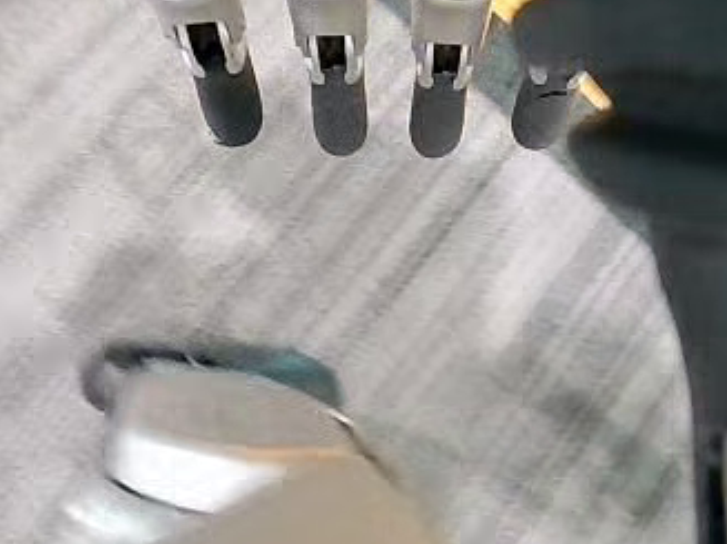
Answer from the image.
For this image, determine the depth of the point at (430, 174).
20.0 inches

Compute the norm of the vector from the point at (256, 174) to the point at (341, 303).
4.4 inches

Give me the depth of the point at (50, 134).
18.9 inches

